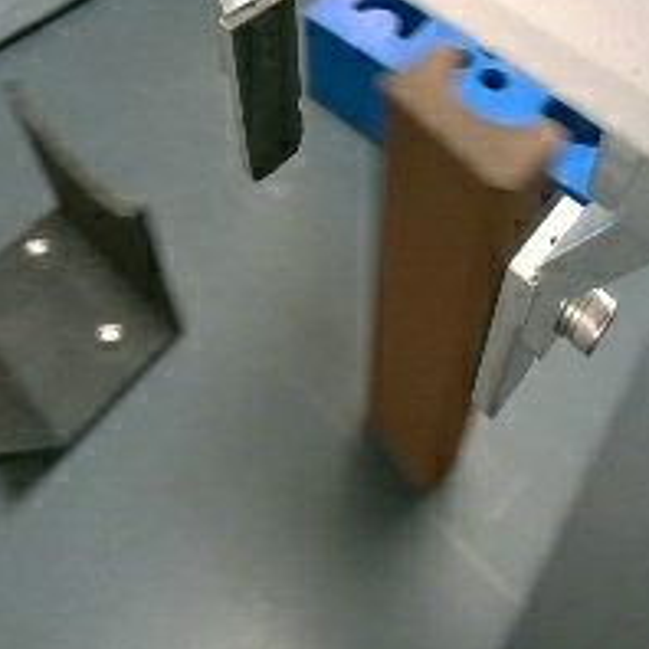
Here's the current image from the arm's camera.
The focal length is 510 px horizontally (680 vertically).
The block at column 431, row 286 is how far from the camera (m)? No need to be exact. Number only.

0.18

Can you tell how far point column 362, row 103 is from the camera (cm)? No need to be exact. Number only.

37

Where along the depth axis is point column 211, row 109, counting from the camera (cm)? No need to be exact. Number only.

40

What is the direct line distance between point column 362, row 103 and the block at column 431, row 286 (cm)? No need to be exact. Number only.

22

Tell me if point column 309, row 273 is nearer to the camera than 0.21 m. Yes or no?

no

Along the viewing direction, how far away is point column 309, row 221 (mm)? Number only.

342

